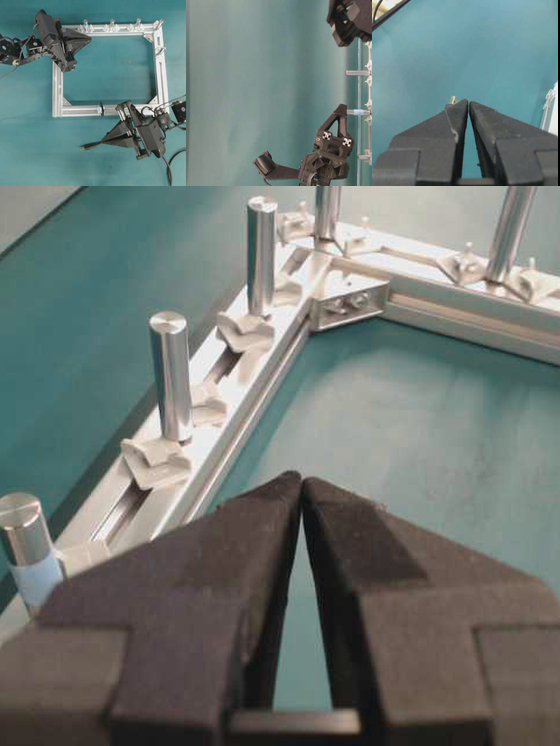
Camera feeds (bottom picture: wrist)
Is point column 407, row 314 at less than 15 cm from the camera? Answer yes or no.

no

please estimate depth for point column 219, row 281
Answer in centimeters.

38.1

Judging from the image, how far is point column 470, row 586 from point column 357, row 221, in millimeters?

377

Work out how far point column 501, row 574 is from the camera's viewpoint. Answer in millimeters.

87

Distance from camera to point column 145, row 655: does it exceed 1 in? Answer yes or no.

yes

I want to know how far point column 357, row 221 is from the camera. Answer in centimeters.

42.7

